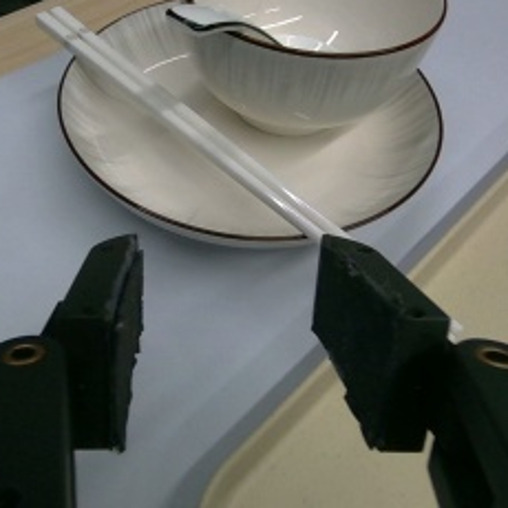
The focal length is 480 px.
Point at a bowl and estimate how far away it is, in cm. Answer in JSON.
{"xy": [358, 25], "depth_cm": 23.9}
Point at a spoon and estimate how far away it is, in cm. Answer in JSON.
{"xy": [206, 20], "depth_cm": 15.9}
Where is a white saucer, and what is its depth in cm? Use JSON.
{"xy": [354, 171], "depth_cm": 23.2}
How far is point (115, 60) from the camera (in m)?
0.23
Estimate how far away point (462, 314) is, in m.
0.20
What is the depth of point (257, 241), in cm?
18.0
